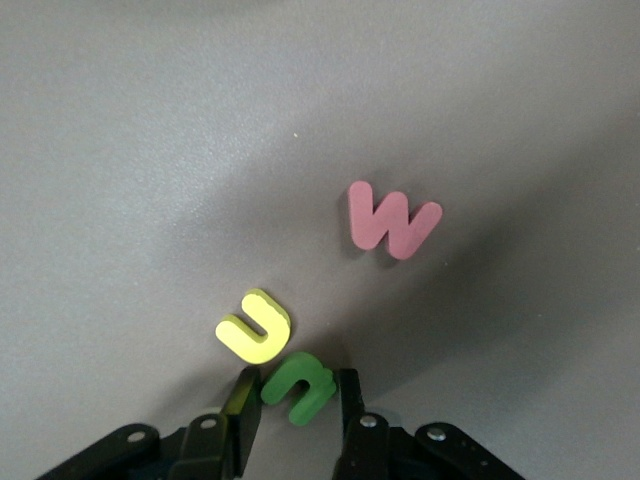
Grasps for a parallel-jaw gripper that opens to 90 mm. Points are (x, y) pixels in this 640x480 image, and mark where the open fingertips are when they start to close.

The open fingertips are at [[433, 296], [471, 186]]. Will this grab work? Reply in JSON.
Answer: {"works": false, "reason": "misses"}

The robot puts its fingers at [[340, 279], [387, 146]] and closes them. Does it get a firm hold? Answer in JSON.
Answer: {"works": true}

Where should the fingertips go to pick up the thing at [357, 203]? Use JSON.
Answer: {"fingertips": [[369, 278], [405, 165]]}

